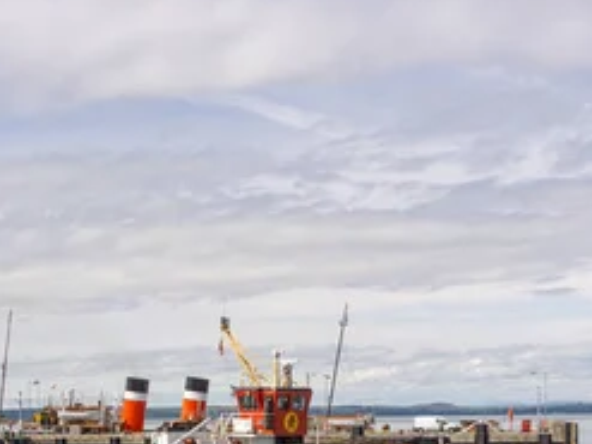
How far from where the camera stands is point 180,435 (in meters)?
53.8

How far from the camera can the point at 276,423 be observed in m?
53.5

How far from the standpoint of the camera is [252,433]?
53018 mm

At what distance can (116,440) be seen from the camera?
257ft

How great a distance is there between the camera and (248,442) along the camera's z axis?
52.2 meters
